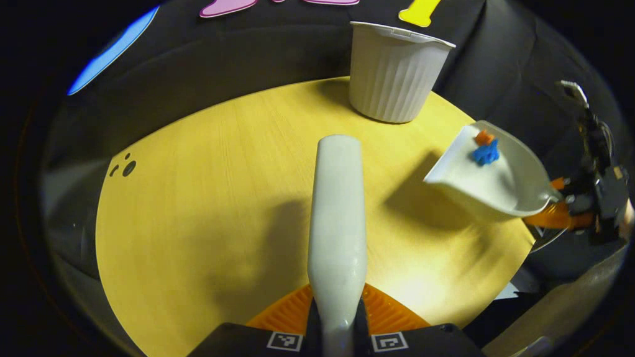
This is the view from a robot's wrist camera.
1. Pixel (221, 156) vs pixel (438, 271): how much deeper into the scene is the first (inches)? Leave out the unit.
4
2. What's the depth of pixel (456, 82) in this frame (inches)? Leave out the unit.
18
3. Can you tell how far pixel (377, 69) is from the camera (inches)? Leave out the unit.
11
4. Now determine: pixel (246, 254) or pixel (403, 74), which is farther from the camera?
pixel (403, 74)
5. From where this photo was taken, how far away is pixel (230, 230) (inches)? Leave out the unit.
9
